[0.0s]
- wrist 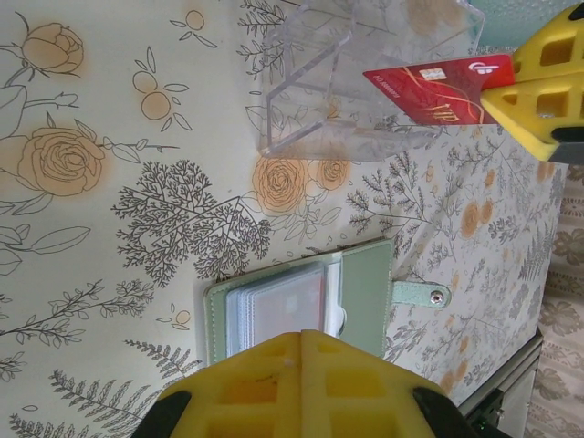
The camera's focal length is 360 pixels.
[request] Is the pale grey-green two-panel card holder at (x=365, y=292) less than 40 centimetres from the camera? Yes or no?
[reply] yes
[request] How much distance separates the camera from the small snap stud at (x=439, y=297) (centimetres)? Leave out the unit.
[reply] 28.9
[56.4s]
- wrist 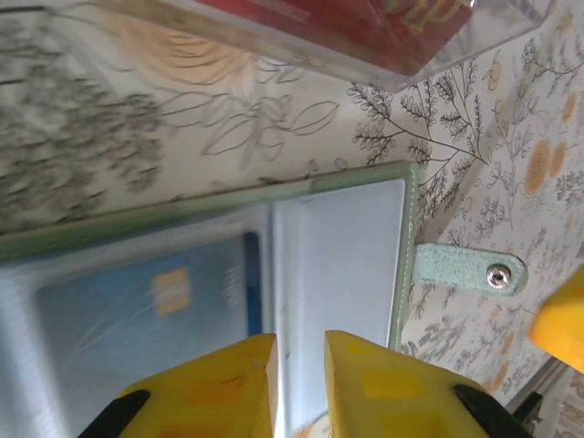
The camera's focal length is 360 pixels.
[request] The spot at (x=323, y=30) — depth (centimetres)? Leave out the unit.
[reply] 9.2
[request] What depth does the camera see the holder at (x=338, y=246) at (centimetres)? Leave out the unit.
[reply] 12.6
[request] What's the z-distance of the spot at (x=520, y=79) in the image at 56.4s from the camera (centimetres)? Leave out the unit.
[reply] 20.0
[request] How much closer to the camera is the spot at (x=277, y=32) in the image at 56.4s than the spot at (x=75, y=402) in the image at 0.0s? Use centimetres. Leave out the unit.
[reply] 6.5
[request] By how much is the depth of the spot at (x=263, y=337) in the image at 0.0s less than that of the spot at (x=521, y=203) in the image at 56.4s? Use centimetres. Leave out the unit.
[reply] 5.0
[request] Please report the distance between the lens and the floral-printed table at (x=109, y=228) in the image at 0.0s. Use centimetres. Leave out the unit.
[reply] 15.0
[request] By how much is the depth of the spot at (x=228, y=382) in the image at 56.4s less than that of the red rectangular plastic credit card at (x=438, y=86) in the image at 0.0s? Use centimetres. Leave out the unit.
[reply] 7.8
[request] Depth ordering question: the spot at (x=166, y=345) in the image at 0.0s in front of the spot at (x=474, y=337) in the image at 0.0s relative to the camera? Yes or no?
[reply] yes
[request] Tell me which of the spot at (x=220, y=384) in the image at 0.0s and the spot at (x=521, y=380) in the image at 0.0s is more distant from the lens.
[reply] spot at (x=521, y=380) in the image at 0.0s
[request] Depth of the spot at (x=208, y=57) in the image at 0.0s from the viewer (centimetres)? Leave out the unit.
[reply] 16.3
